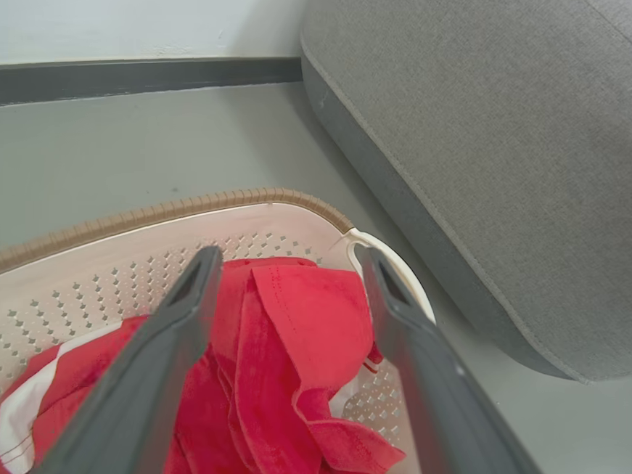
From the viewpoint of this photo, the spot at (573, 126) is 29.3 cm away.
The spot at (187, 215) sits 24.1 cm from the camera.
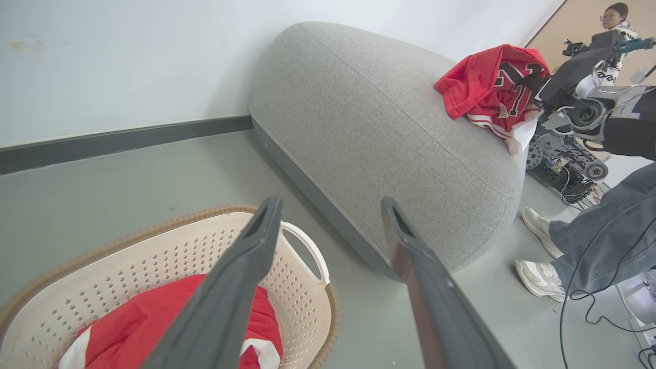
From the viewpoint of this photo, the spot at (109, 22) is 32.3 cm away.
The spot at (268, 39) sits 51.3 cm from the camera.
